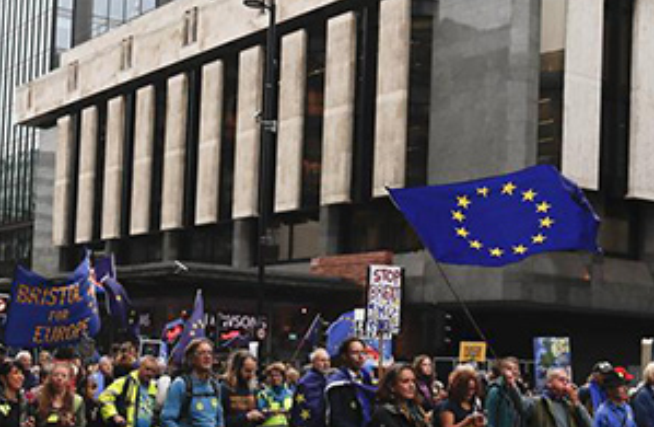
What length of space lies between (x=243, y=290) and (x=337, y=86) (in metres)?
8.09

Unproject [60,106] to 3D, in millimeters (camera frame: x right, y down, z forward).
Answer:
(-13682, -5480, 61275)

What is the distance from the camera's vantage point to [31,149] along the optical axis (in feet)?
254

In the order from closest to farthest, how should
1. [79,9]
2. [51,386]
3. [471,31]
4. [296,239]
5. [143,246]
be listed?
1. [51,386]
2. [471,31]
3. [296,239]
4. [143,246]
5. [79,9]

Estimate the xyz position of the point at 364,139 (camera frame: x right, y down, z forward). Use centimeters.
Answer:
(131, -261, 4200)

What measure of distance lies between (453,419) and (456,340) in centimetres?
3152

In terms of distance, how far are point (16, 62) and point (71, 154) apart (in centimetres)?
2197

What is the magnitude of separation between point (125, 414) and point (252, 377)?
232 centimetres

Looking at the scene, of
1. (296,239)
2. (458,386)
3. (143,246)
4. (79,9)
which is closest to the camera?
(458,386)

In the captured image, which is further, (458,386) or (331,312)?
(331,312)

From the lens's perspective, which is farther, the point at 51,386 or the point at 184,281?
the point at 184,281

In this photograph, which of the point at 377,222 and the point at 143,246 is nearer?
the point at 377,222

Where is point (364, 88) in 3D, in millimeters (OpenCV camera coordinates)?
(1321, -4414, 42360)

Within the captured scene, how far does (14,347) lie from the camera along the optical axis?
18.1 m

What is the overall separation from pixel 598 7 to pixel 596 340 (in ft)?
37.0

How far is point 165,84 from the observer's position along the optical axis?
54180 mm

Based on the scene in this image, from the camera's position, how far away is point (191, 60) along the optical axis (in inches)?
2011

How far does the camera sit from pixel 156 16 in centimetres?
5486

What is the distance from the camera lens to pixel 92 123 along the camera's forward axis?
59149mm

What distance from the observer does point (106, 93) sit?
2278 inches

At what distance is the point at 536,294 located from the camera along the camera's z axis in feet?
120

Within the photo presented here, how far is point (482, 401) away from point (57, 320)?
6414 mm

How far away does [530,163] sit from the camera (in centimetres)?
3669
